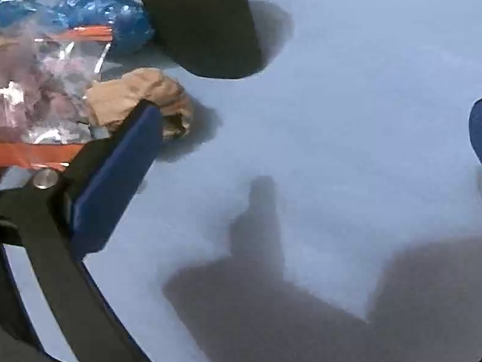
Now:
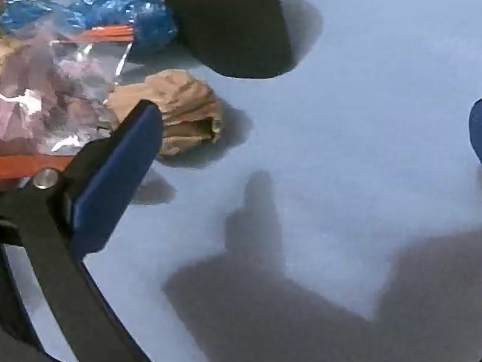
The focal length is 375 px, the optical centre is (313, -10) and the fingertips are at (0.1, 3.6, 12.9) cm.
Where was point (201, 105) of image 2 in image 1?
[172, 101]
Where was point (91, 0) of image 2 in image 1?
[74, 2]
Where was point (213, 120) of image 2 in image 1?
[183, 116]
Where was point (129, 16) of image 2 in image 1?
[108, 18]
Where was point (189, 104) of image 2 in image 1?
[160, 100]
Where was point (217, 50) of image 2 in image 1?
[190, 51]
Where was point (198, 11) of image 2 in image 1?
[172, 14]
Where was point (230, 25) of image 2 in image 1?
[202, 28]
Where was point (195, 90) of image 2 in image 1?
[166, 87]
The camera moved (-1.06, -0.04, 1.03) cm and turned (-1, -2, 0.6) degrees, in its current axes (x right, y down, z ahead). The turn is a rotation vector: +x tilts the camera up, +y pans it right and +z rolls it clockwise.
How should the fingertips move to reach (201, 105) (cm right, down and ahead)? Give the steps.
In image 1: (172, 101)
Lens distortion: too large to triangulate
Estimated depth ≈ 15.3 cm
Right of the camera ≈ -4.9 cm
Down from the camera ≈ 5.0 cm
From the fingertips = (right, down, depth) - fingertips = (-4.9, 5.0, 15.3) - (0.1, 3.6, 12.9) = (-5.0, 1.4, 2.4) cm
Between the fingers? no
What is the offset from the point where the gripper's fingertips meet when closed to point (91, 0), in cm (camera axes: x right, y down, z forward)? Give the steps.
In image 1: (74, 2)
Lens distortion: too large to triangulate
Estimated depth ≈ 19.1 cm
Right of the camera ≈ -13.0 cm
Down from the camera ≈ 0.6 cm
From the fingertips = (right, down, depth) - fingertips = (-13.0, 0.6, 19.1) - (0.1, 3.6, 12.9) = (-13.1, -3.0, 6.2) cm
Between the fingers? no
